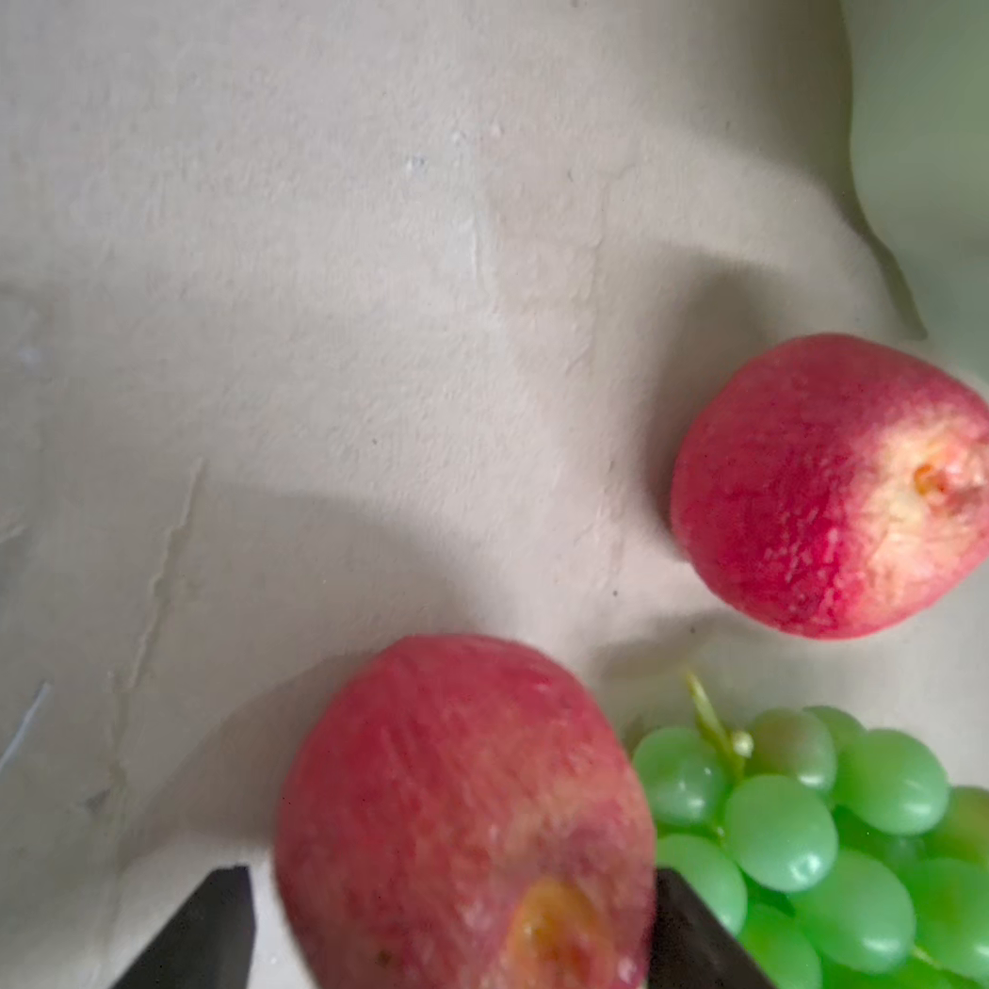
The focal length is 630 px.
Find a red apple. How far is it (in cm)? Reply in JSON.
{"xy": [461, 821], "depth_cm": 7.5}
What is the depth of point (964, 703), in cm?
20.4
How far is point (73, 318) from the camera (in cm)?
9.3
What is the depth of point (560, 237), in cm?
12.4
